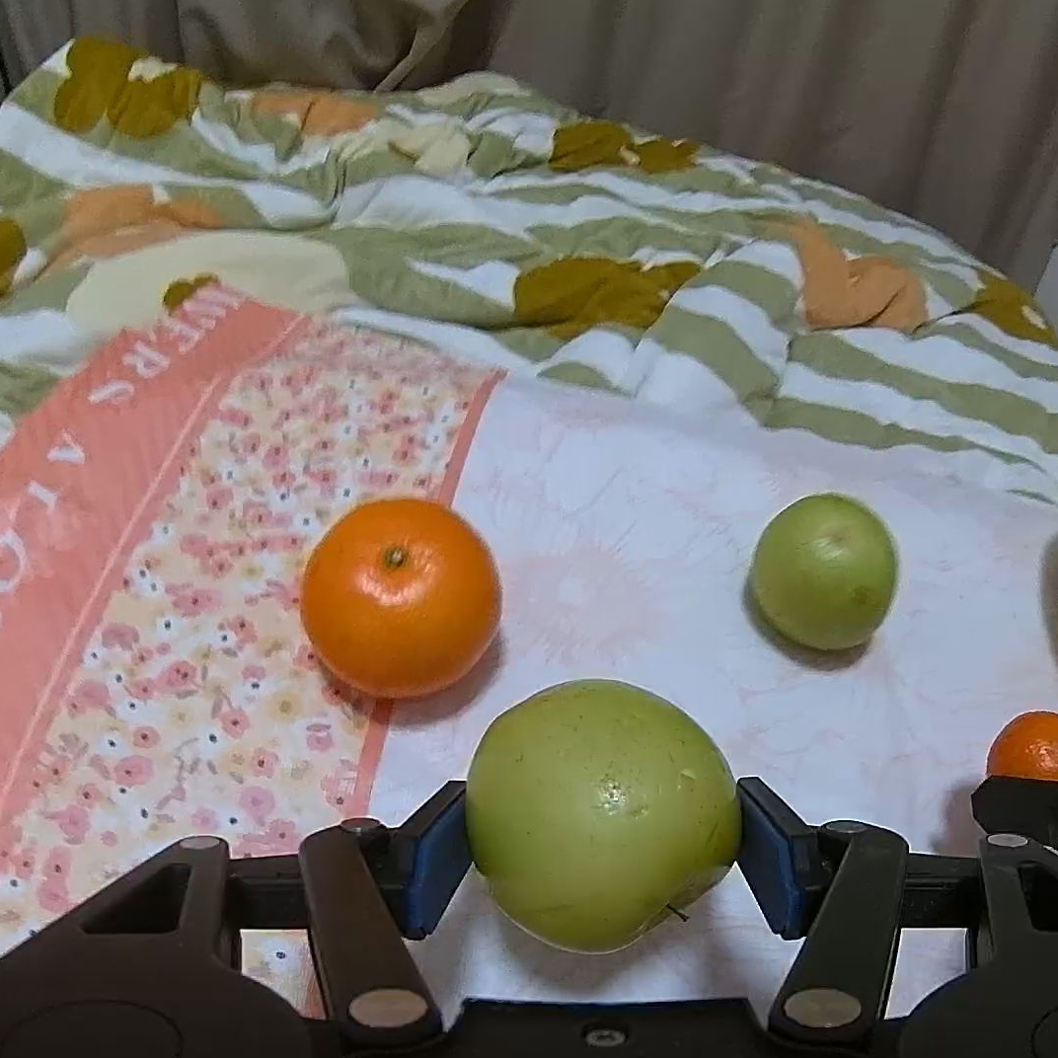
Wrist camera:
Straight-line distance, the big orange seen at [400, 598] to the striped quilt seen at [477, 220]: 676mm.
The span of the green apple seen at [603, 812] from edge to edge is 48mm.
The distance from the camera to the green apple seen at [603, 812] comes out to 121mm.
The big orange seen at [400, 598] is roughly 56mm across.
